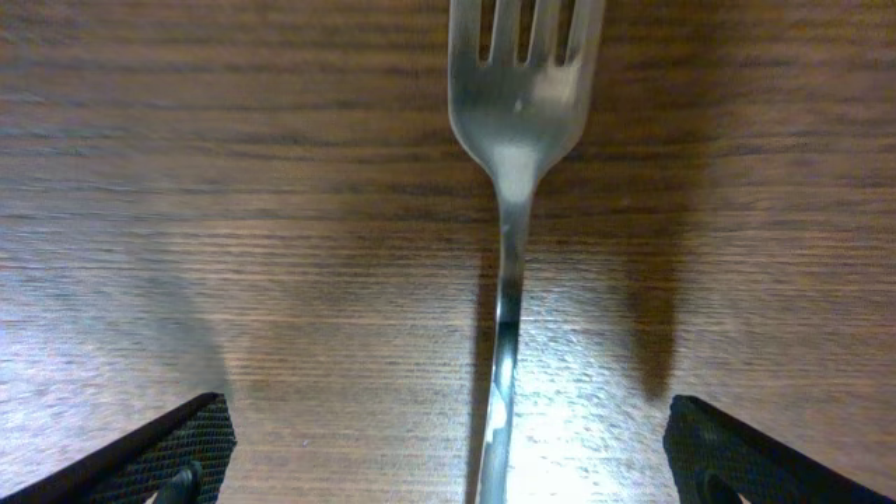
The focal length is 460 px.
1. What distance lies between the shiny fork handle near (x=514, y=209) and the tips of the gripper in meters?
0.046
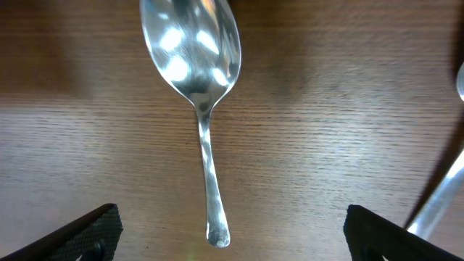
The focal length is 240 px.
2. What distance lies between the shiny fork handle near (x=425, y=220) and the tips of the gripper in meters?
0.147
